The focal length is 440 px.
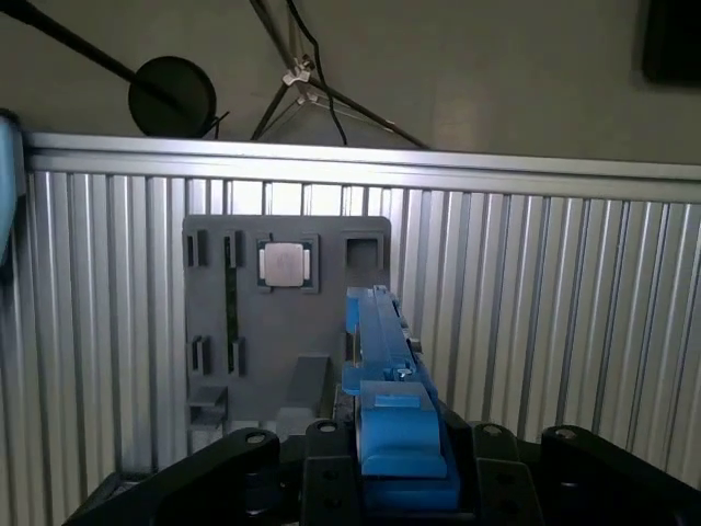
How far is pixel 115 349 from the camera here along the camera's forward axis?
1.481 feet

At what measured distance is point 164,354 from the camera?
449 mm

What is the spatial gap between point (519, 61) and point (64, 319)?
1235 mm

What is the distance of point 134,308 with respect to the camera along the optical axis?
1.457ft

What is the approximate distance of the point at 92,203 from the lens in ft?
1.416

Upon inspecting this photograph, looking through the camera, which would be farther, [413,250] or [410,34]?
[410,34]

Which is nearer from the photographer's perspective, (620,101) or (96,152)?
(96,152)

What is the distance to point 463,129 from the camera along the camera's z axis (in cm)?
121.0

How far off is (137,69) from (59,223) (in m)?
0.980

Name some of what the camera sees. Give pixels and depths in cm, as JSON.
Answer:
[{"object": "grey fixture tray", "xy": [220, 330], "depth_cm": 44.0}]

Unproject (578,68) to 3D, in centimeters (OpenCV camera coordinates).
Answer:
(63.5, -55.6, 119.0)

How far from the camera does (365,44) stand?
1181 mm

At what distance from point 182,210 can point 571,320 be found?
0.414 m

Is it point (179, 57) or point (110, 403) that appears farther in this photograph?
point (179, 57)

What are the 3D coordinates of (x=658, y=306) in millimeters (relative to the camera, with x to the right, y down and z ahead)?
(320, 39, 445)

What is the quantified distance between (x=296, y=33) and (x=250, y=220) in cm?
95.4

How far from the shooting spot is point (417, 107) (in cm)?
120.2

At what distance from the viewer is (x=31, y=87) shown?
1.225 metres
